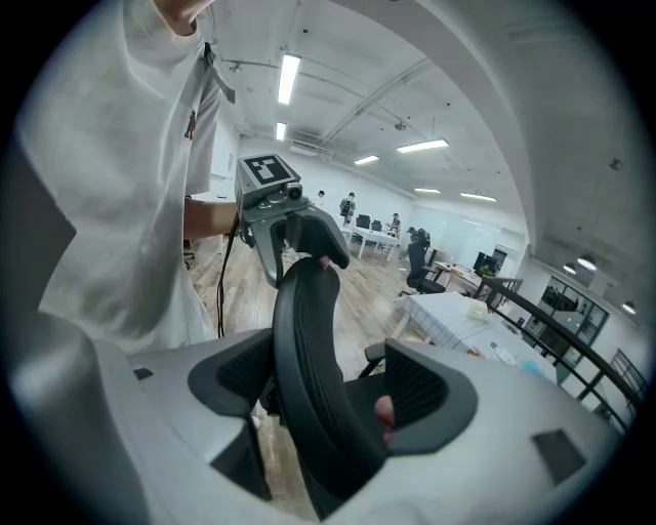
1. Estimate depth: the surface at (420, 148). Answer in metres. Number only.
2.58
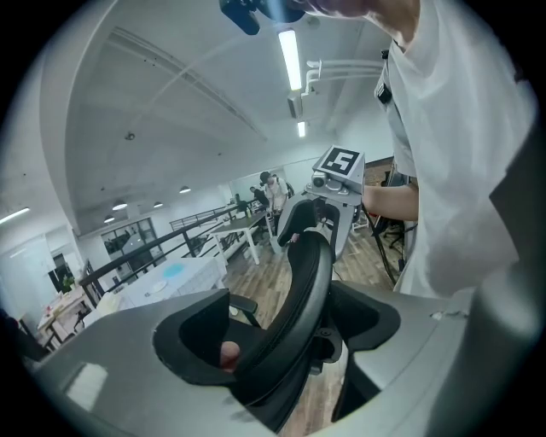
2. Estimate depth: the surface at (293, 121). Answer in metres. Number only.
3.95
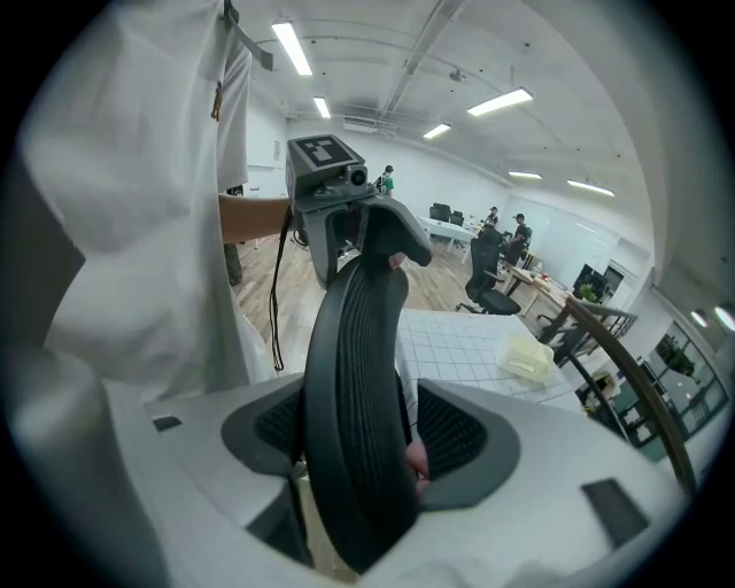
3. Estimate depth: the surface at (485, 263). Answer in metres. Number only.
1.85
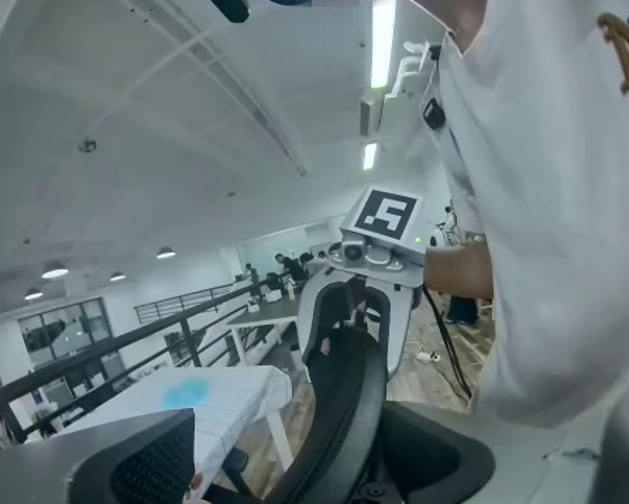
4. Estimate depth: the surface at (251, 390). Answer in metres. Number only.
0.74
